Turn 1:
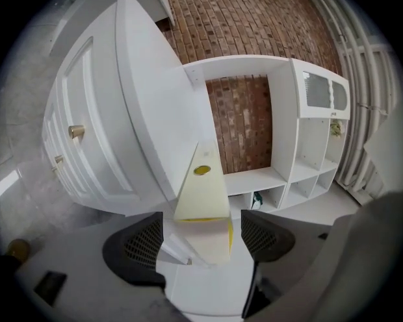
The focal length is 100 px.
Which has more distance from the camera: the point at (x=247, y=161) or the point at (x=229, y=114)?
The point at (x=247, y=161)
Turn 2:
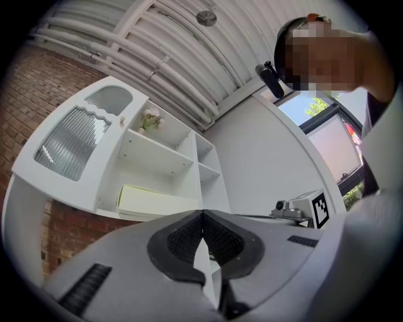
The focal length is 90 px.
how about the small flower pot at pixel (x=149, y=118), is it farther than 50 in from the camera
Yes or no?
No
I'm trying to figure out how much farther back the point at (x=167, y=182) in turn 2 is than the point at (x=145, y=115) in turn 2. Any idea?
4.8 in
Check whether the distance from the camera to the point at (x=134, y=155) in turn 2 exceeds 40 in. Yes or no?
No
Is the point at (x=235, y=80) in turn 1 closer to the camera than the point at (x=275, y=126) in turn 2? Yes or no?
Yes
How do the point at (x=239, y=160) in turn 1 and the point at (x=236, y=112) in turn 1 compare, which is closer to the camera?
The point at (x=236, y=112) in turn 1
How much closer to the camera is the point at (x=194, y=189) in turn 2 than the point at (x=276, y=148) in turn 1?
4.3 in
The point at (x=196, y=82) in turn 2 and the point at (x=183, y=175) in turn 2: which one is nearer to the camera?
The point at (x=183, y=175) in turn 2
